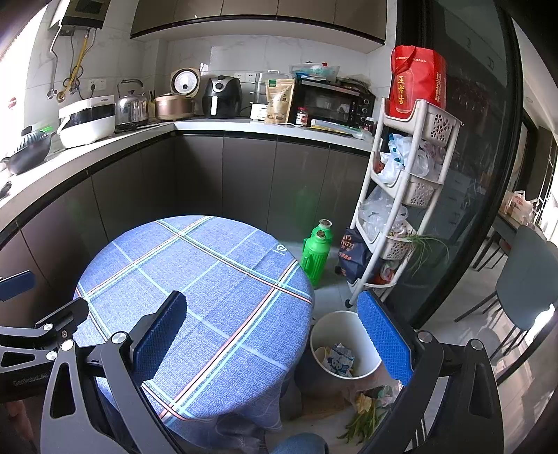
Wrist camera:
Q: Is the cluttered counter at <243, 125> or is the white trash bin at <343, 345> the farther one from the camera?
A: The cluttered counter lies farther out.
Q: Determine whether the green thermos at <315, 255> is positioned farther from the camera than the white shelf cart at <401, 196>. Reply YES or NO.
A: YES
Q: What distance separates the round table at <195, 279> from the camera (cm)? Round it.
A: I'd say 45 centimetres.
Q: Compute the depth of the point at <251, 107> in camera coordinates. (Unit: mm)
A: 1254 millimetres, roughly.
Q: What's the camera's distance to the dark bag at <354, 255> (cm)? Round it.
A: Roughly 106 centimetres.
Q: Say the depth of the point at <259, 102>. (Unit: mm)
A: I'd say 1233 millimetres.
